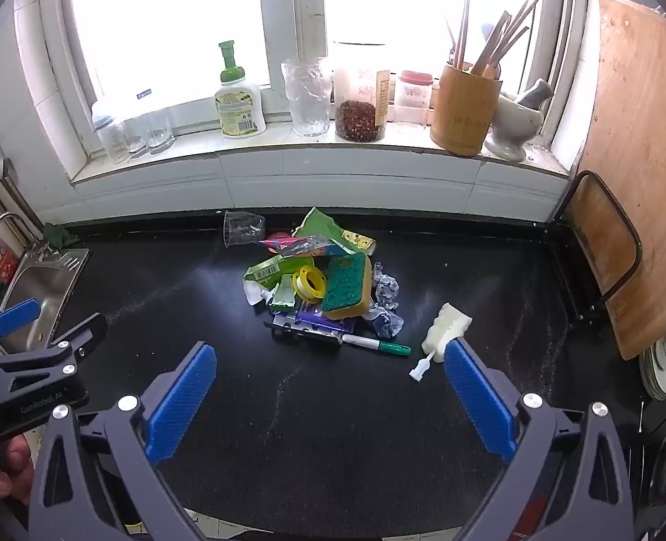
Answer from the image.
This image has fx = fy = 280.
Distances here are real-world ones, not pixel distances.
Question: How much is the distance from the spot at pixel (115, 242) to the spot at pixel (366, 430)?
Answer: 26.7 inches

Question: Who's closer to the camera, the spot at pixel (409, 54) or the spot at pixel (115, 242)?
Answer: the spot at pixel (409, 54)

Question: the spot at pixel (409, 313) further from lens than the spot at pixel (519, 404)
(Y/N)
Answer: Y

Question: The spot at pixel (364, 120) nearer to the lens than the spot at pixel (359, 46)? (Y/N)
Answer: N

